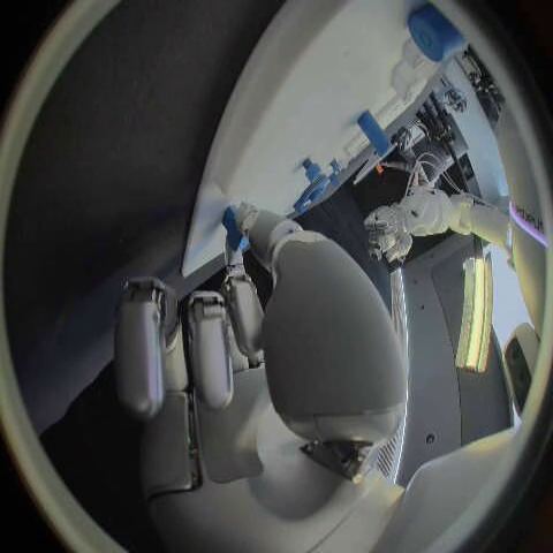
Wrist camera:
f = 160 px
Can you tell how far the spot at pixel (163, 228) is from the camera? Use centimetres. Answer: 8.2 centimetres.
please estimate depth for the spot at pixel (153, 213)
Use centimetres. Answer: 6.7 centimetres.
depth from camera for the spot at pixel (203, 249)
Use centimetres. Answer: 14.3 centimetres.
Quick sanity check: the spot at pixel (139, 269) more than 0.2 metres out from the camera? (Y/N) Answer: N.
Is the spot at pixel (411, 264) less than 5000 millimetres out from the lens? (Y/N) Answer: Y.
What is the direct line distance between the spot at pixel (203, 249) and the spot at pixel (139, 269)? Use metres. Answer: 0.064 metres.
